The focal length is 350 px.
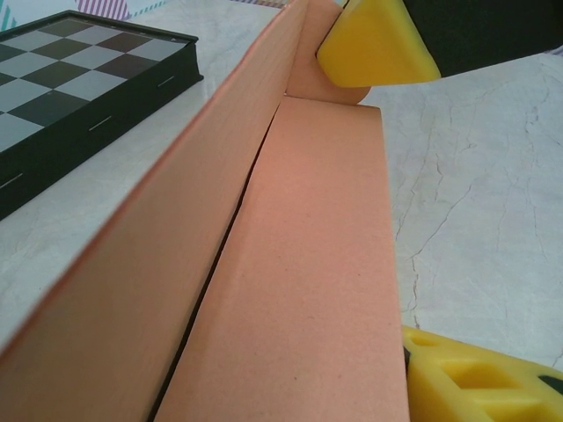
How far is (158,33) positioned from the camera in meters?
0.349

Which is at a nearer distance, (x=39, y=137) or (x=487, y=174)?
(x=39, y=137)

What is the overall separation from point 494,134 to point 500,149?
2.3 centimetres

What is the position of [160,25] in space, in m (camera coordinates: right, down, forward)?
(-0.163, -0.262, 0.482)

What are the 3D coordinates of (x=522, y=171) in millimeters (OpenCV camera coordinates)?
(193, -32, 268)

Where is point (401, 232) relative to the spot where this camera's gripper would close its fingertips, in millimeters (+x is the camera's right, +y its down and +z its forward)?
(80, -22, 131)

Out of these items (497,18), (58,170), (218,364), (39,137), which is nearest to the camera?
(218,364)

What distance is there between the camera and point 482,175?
0.264 m

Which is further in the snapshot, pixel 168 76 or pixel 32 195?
pixel 168 76

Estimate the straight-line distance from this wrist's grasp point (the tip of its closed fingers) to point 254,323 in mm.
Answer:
31

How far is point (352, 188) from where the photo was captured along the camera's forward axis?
0.319ft

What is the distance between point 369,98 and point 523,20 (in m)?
0.260

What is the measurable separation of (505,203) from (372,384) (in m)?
0.236

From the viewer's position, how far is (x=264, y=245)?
8.0 centimetres

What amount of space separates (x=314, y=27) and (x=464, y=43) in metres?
0.049

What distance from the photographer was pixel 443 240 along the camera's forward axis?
0.718ft

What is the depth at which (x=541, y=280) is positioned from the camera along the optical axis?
199 mm

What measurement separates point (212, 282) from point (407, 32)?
0.087 meters

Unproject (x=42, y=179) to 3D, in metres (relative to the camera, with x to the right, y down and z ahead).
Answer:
(-0.165, -0.023, 0.241)

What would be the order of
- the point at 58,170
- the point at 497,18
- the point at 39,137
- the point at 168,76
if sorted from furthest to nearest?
1. the point at 168,76
2. the point at 58,170
3. the point at 39,137
4. the point at 497,18

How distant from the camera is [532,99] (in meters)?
0.349

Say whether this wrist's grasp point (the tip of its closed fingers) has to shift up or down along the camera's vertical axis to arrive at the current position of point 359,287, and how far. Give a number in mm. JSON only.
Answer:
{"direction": "up", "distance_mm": 19}

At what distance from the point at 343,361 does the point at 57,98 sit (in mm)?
286

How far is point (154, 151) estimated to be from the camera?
0.915 ft

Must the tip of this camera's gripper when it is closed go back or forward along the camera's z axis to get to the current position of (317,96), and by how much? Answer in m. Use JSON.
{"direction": "forward", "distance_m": 0.043}

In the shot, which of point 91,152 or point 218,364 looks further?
point 91,152

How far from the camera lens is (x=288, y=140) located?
11.5cm
